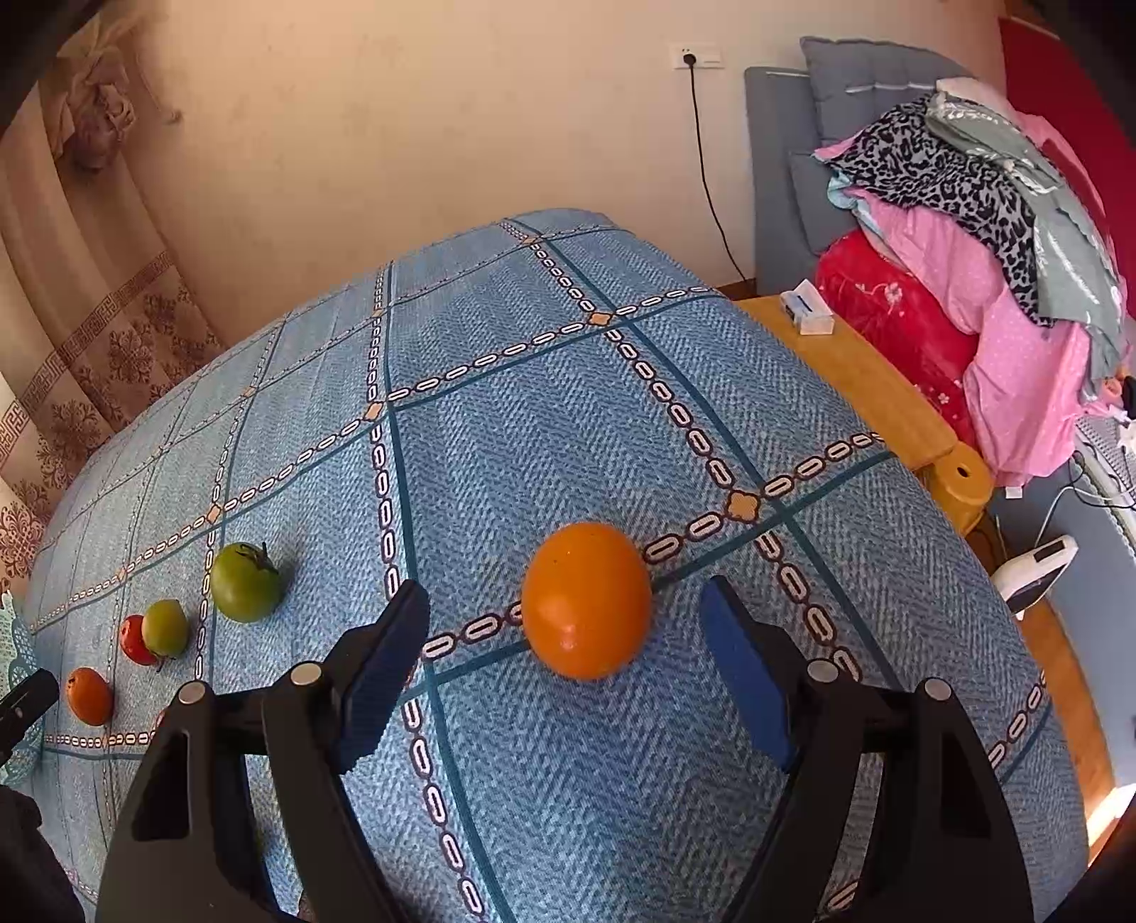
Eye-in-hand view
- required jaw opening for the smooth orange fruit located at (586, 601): 3 cm
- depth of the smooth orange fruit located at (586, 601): 10 cm
